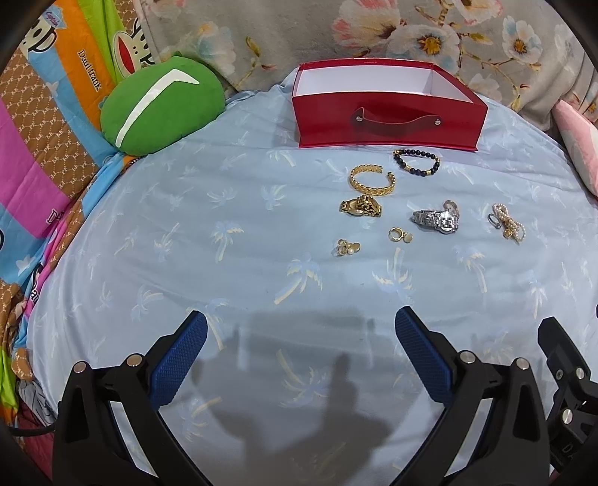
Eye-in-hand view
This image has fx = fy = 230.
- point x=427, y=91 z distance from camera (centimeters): 41.2
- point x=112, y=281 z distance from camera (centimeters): 23.0
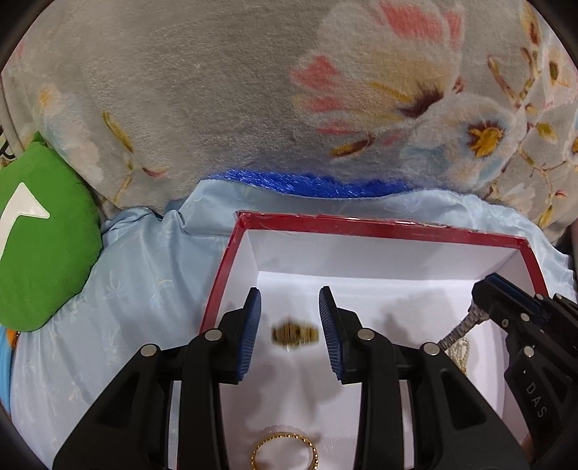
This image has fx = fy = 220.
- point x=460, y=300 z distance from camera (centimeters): 20.2
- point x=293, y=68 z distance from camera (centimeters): 16.3
